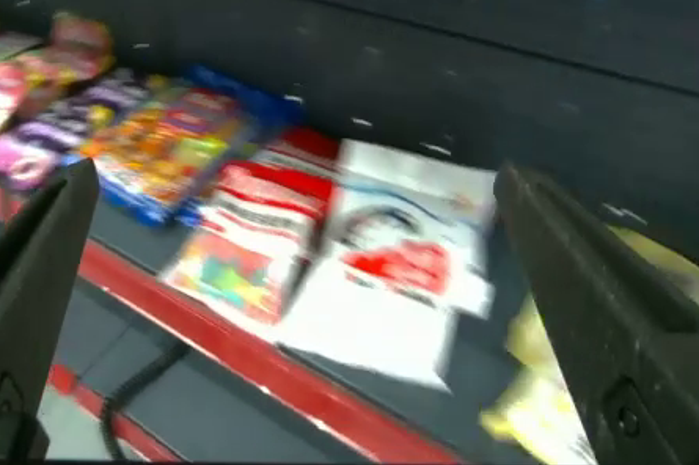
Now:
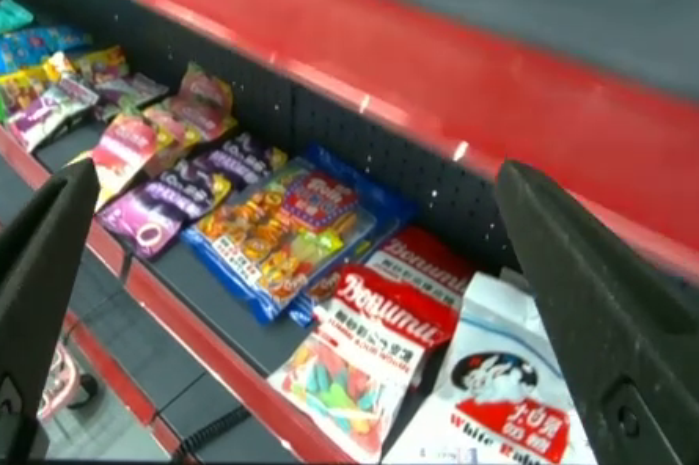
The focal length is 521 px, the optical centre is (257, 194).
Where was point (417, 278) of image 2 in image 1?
[299, 165]
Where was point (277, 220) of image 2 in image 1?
[158, 133]
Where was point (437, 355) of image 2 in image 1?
[321, 222]
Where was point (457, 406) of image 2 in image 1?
[344, 261]
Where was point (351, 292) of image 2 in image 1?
[232, 181]
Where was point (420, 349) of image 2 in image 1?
[303, 218]
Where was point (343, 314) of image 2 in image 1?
[227, 203]
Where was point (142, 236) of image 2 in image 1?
[17, 170]
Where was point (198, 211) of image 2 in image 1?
[78, 139]
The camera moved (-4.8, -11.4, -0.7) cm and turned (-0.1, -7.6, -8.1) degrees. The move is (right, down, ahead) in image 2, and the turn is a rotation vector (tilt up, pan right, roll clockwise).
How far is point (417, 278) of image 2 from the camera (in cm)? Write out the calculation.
In image 1: (299, 165)
Lens distortion: small
Without the rotation = (299, 165) rotated by (0.1, 7.6, 8.1) degrees = (373, 175)
Disparity in y = 175 − 278 = -103 px
Pixels from centre = 175 − 194 = -19 px
Depth = (focal length × move down − pixels from centre × move ahead) / disparity = (521 × (-11.4) − (-19) × (-0.7)) / (-103) = (-5939.4 − 13.3) / (-103) = -5952.7 / (-103) = 57.8 cm
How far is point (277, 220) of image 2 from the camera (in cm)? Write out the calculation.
In image 1: (158, 133)
Lens distortion: small
Without the rotation = (158, 133) rotated by (0.1, 7.6, 8.1) degrees = (237, 125)
Disparity in y = 125 − 220 = -95 px
Pixels from centre = 125 − 194 = -69 px
Depth = (focal length × move down − pixels from centre × move ahead) / disparity = (521 × (-11.4) − (-69) × (-0.7)) / (-95) = (-5939.4 − 48.3) / (-95) = -5987.7 / (-95) = 63.0 cm
